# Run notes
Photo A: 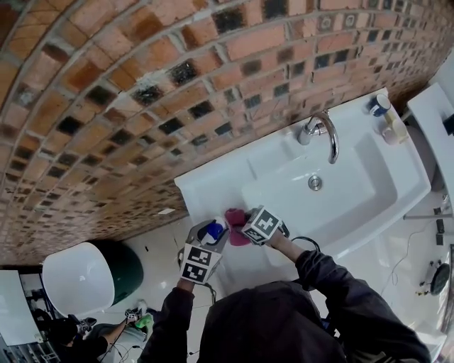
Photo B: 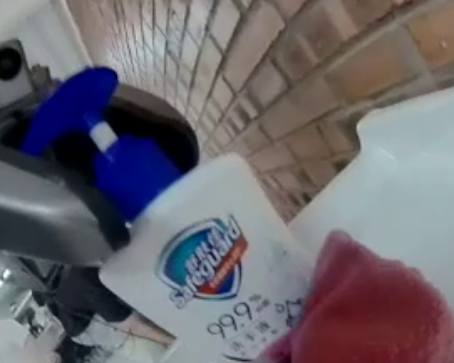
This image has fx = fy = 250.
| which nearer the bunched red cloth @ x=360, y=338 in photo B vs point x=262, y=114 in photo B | bunched red cloth @ x=360, y=338 in photo B |
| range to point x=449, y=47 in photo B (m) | 0.150 |
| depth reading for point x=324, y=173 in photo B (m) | 0.456 |
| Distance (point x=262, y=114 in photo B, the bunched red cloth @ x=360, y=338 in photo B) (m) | 0.493 |
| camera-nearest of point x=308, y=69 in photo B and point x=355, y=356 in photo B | point x=355, y=356 in photo B |
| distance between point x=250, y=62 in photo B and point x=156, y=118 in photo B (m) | 0.350 |
